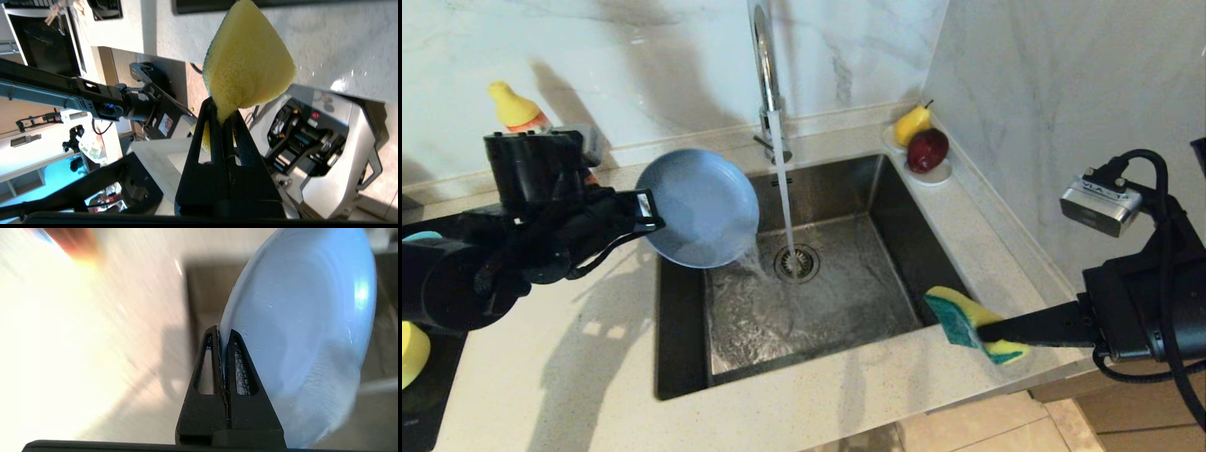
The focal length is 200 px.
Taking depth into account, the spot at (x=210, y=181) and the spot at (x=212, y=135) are 2.9 centimetres apart.
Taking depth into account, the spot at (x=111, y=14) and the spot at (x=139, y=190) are 68.8 centimetres apart.
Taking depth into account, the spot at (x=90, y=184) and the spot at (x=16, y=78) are 25.3 centimetres apart.
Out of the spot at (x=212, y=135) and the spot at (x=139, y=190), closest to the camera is the spot at (x=212, y=135).
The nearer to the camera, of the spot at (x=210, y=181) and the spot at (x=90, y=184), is the spot at (x=210, y=181).
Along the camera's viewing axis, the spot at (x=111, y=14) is 71.7 centimetres out.
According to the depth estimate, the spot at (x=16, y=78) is 35.6 centimetres from the camera.
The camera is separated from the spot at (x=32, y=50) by 109.7 centimetres.
